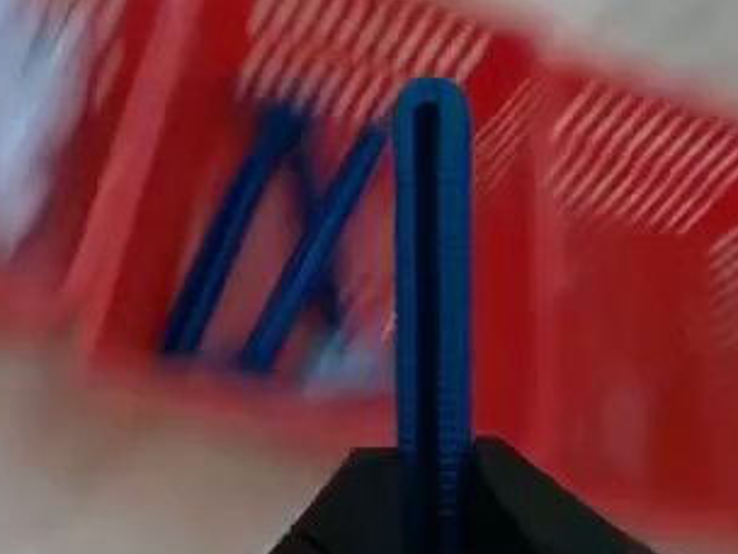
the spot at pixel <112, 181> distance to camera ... 0.196 meters
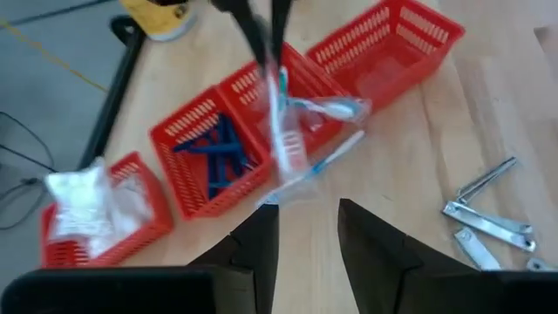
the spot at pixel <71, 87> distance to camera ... 2.115 meters
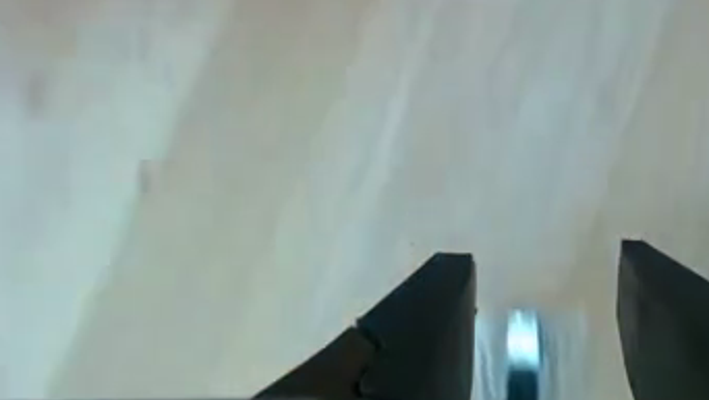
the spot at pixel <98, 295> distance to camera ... 0.245 meters
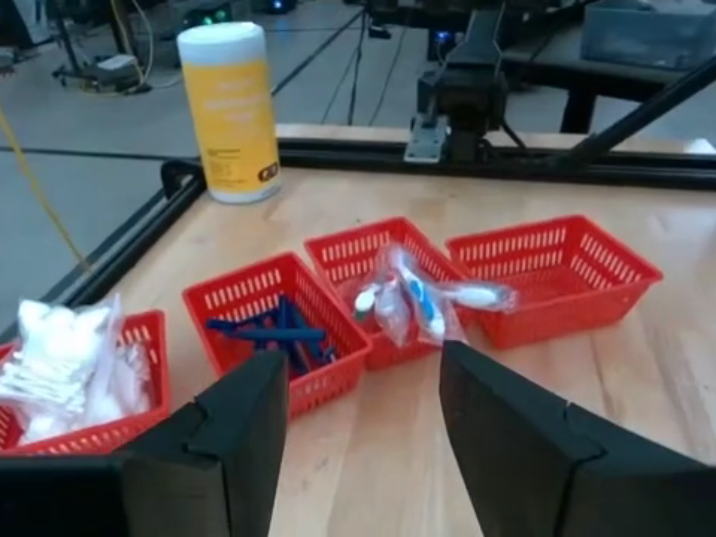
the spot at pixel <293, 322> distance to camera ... 0.444 meters
